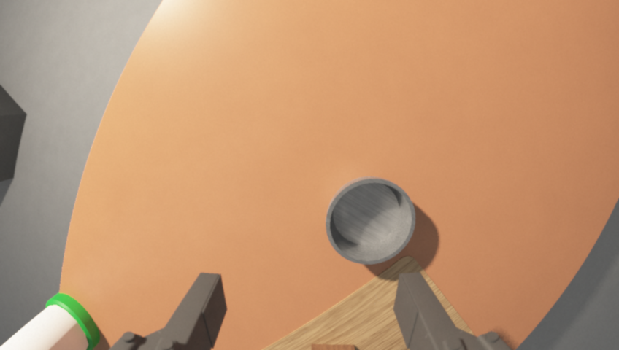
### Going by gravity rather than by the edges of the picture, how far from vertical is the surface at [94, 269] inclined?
90 degrees.

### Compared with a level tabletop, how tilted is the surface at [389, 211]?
0 degrees.

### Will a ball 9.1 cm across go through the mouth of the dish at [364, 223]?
Nope.

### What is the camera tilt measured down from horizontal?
79 degrees.

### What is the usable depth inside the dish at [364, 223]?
2.4 cm.

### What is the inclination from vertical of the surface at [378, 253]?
6 degrees.

